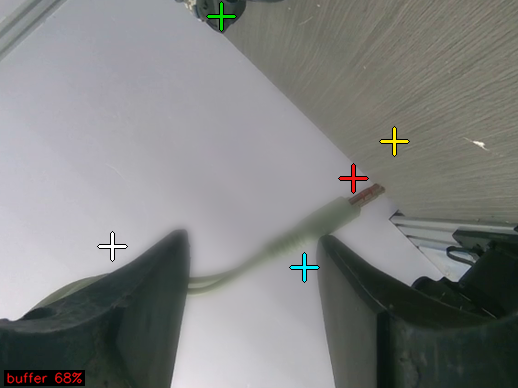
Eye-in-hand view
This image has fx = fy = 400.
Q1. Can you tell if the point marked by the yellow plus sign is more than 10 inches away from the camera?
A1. yes

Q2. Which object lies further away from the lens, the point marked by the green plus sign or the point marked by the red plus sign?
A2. the point marked by the red plus sign

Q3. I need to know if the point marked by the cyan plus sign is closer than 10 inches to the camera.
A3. no

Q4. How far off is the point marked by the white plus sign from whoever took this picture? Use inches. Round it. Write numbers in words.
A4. twenty-eight inches

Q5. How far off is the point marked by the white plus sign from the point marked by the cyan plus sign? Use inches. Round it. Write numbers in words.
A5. fourteen inches

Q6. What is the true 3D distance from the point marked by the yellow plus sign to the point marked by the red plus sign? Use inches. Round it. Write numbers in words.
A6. eleven inches

